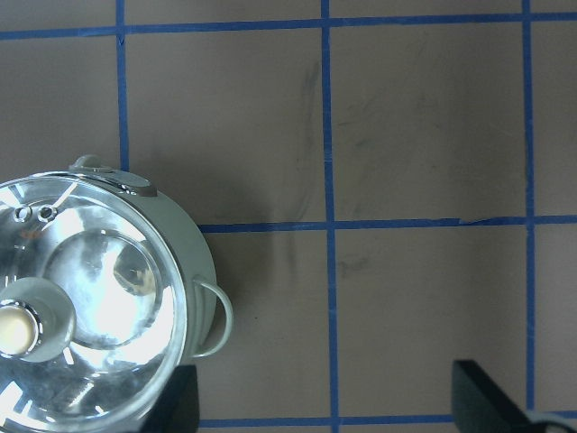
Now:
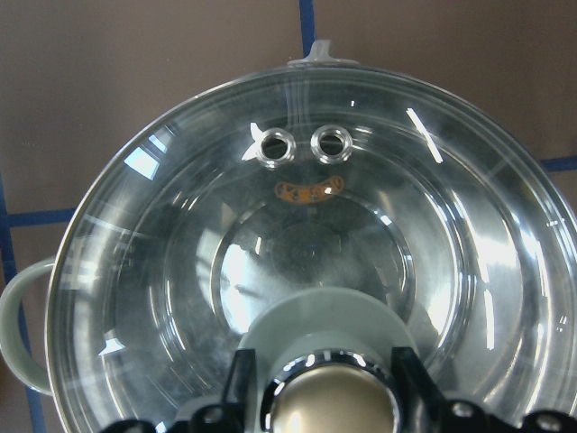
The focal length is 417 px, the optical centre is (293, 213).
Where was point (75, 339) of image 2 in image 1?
out of view
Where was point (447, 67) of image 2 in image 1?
[208, 162]
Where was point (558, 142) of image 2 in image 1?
[278, 212]
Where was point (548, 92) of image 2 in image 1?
[272, 181]
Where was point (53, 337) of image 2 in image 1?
out of view
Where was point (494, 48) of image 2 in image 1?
[238, 152]
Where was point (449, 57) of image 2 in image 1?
[209, 156]
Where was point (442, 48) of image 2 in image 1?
[205, 150]
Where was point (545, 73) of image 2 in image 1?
[270, 169]
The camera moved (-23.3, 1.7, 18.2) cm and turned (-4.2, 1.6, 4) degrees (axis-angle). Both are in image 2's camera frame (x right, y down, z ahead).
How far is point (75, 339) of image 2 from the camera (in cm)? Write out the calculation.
Same point in image 1: out of view, so can't triangulate
Estimated depth: about 19.1 cm
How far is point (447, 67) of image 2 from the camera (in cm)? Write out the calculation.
Same point in image 1: (208, 162)
Lens distortion: small
Corrected for the turn = (208, 162) rotated by (4.2, -1.6, -4) degrees = (190, 137)
Disparity in x = 190 - 447 = -257 px
Pixels from centre = 190 - 293 = -103 px
Depth = (focal length * move right - pixels from centre * move ahead) / disparity = (417 * (-23.3) - (-103) * 18.2) / (-257) = (-9716.1 - (-1874.6)) / (-257) = -7841.5 / (-257) = 30.5 cm
